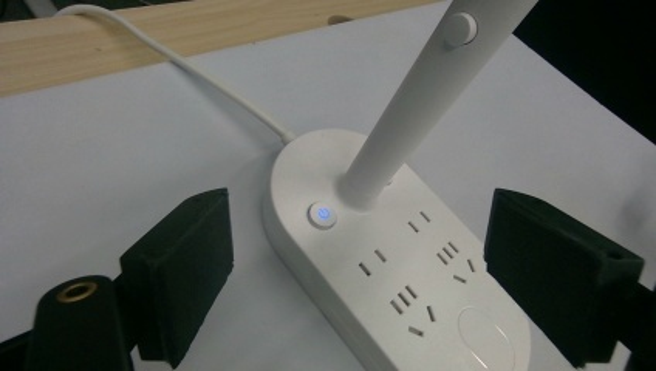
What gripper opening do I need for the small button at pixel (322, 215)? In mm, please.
16 millimetres
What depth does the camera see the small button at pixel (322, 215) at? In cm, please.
18.2 centimetres
